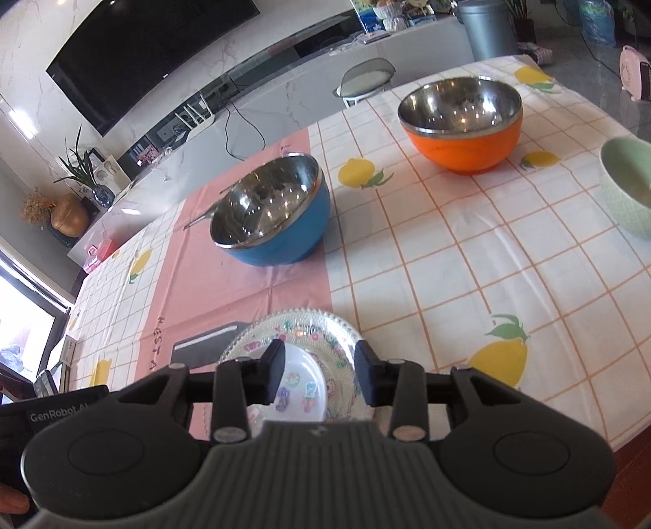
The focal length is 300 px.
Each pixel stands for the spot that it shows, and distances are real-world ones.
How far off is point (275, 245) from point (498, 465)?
0.243 m

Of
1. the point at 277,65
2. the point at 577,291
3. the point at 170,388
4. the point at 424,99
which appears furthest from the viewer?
the point at 277,65

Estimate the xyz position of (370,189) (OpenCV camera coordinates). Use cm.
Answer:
(5.5, -9.3, 32.6)

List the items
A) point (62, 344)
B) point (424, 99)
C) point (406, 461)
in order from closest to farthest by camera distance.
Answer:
1. point (406, 461)
2. point (424, 99)
3. point (62, 344)

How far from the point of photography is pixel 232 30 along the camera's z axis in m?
1.170

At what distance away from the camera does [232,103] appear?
1415 millimetres

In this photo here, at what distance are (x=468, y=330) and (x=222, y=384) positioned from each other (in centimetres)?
17.3

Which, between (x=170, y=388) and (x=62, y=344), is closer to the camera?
(x=170, y=388)

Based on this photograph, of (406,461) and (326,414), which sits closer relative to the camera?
(406,461)

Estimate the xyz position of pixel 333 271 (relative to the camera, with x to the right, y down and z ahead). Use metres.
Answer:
(0.012, -0.003, 0.283)

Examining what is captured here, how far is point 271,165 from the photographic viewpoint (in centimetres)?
32.0

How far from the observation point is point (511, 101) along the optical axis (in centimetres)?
21.1

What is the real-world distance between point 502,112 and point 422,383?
279 mm

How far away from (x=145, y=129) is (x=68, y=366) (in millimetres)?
1626

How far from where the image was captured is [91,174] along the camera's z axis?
1565 millimetres

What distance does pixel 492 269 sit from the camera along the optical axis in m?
0.207

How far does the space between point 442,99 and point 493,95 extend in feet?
0.191

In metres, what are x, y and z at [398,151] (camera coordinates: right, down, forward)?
(0.094, -0.149, 0.344)

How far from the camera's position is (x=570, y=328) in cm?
15.2

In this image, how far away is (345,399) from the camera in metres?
0.192

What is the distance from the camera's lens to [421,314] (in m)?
0.217

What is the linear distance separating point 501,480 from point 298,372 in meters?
0.188
